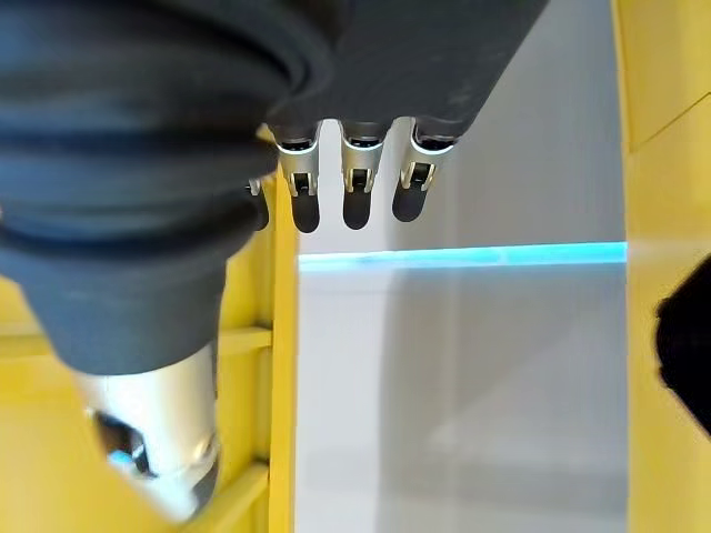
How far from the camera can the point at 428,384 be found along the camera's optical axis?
28.31 inches

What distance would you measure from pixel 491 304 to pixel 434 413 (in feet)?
0.81

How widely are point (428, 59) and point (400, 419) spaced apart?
2.462 feet

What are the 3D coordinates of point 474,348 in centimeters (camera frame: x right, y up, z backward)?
(26.9, -12.8, -69.4)

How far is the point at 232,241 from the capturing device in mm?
73

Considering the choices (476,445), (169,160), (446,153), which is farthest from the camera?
(476,445)

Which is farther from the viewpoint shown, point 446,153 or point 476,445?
point 476,445

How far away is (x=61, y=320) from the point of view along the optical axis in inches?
2.86

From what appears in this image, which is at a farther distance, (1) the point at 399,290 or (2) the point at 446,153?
(1) the point at 399,290

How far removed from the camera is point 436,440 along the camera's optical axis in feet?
2.32

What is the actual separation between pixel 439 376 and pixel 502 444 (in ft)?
0.54

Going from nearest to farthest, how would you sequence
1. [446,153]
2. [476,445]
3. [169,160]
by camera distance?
[169,160] < [446,153] < [476,445]

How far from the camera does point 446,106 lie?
83 mm

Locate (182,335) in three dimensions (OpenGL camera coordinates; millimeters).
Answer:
(-37, -13, -84)

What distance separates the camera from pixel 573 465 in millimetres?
629

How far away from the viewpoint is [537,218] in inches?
26.94

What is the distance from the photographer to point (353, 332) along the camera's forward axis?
0.78 m

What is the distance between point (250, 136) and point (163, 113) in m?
0.02

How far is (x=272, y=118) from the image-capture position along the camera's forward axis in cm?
9.1

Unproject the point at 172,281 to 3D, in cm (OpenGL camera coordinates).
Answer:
(-3.3, 0.0, -7.0)

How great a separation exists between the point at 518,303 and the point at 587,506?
375 millimetres

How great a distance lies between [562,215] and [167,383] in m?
0.76

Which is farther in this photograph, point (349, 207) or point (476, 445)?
point (476, 445)
